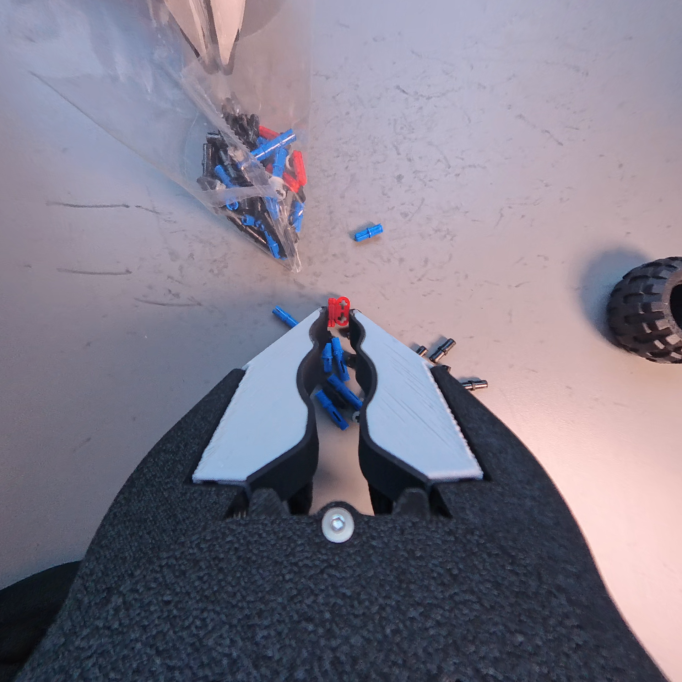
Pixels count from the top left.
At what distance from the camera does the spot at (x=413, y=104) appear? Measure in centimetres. The depth is 17.1 cm.
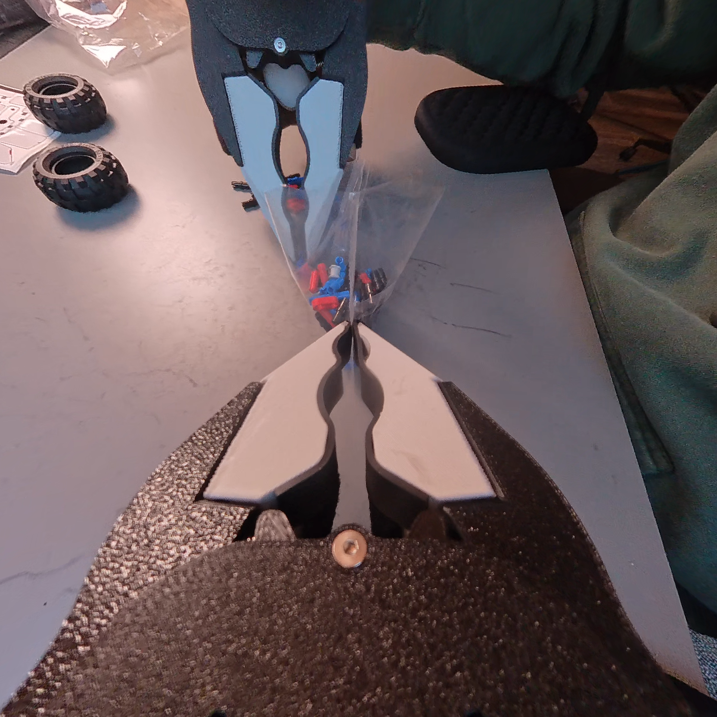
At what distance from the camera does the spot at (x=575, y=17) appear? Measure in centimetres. The depth is 23.2 cm.
